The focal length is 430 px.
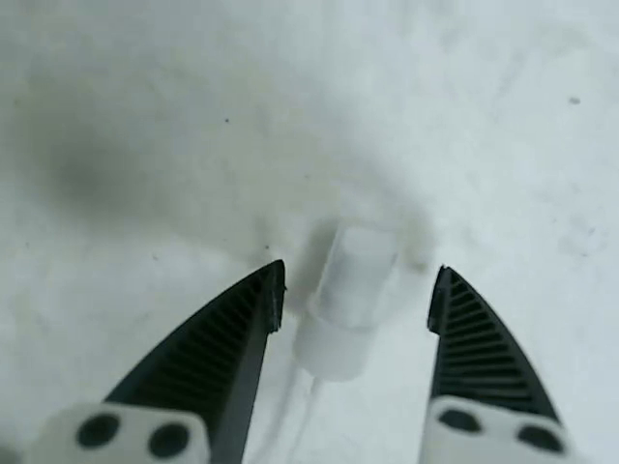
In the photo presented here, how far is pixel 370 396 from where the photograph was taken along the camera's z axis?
5.90 inches

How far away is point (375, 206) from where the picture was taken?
4.64 inches

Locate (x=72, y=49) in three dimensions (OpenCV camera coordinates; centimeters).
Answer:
(-5.8, -4.3, 10.3)

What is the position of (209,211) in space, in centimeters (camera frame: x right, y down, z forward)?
(-3.0, -0.6, 12.0)

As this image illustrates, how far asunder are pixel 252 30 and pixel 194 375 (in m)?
0.08

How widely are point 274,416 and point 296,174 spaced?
0.09 meters

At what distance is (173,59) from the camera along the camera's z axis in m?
0.10

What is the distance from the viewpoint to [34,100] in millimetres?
108

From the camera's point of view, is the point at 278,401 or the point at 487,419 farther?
the point at 278,401

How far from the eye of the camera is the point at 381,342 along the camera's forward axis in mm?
139

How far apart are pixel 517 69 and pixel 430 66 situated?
2.0cm

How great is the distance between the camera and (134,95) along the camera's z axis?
0.350 ft

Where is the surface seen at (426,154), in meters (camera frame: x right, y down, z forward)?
(0.027, -0.020, 0.111)

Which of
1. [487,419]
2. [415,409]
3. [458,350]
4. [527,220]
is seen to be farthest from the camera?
[415,409]

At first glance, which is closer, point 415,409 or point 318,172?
point 318,172

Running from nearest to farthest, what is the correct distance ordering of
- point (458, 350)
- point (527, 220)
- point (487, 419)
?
point (487, 419)
point (458, 350)
point (527, 220)

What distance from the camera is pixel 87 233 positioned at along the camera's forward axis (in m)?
0.12

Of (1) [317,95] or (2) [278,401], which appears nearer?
(1) [317,95]

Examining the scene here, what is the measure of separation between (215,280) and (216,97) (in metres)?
0.05

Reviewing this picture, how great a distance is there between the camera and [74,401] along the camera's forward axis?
0.509 ft

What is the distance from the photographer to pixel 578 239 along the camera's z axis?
120 millimetres

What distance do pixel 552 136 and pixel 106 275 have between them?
0.13 meters

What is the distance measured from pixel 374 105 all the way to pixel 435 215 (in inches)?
1.34
